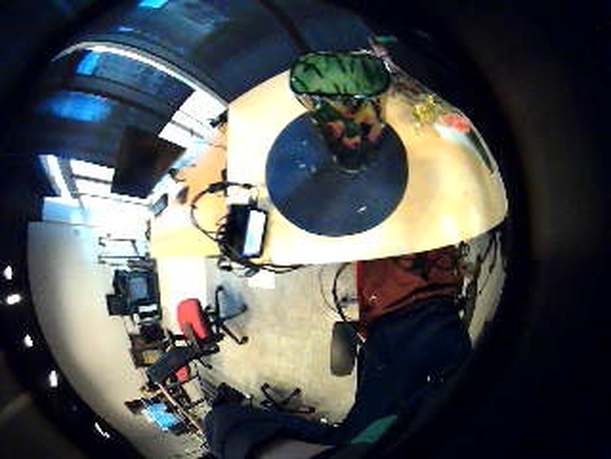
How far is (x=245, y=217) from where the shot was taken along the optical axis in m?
0.375
